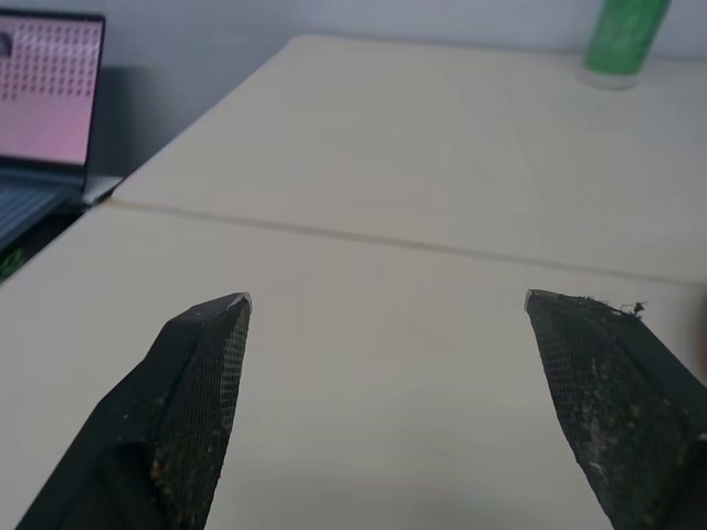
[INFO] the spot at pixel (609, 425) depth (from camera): 2.8 in.
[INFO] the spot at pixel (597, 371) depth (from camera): 2.9 in.
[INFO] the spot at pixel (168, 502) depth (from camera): 2.4 in.
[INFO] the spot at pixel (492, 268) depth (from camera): 8.6 in.
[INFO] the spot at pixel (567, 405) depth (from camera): 3.3 in.
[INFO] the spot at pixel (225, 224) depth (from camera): 9.7 in.
